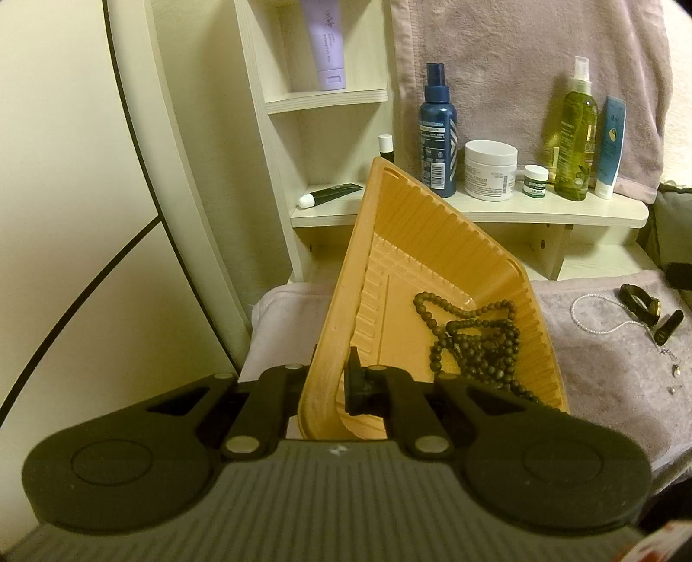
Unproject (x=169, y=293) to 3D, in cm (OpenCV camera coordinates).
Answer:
(-26.9, 2.8, 45.8)

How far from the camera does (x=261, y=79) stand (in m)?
0.266

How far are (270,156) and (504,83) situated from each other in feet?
0.938

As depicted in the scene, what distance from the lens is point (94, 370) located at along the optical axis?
30.0 cm

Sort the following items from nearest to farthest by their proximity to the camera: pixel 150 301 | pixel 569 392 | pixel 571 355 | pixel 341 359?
pixel 341 359
pixel 569 392
pixel 571 355
pixel 150 301

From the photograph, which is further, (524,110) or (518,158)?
(518,158)

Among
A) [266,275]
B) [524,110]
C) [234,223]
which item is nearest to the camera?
[524,110]

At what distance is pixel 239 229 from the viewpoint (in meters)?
0.491

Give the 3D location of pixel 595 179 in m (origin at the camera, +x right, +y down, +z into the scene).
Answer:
(0.352, -0.133, 0.323)

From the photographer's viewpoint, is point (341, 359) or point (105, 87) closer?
point (341, 359)

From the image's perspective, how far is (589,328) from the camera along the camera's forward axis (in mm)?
281

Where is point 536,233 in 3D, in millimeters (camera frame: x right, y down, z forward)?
(282, -60, 395)

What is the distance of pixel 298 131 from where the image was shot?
380 millimetres

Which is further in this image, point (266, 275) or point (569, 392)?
point (266, 275)

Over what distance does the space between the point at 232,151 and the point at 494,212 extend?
0.352 meters

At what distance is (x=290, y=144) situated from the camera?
0.356 m

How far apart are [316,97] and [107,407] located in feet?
1.451

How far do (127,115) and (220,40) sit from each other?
0.538 feet

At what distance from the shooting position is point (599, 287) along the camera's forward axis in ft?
1.067

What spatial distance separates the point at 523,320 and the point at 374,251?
167mm

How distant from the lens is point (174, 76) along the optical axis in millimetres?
339

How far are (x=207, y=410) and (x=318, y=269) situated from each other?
0.370 m

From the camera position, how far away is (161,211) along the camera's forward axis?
43.1cm
